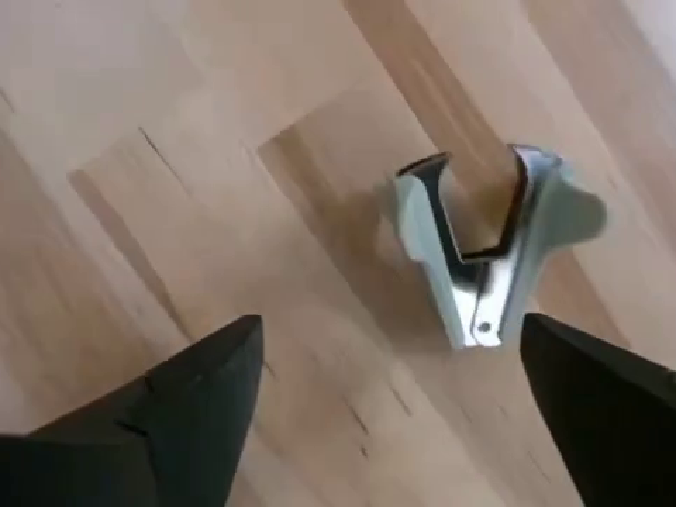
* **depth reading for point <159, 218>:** 129mm.
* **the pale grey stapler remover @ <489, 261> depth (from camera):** 120mm.
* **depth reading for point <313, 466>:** 135mm.
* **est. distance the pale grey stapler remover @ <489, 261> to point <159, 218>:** 91mm.
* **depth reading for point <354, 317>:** 133mm.
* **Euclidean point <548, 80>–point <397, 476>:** 127mm.
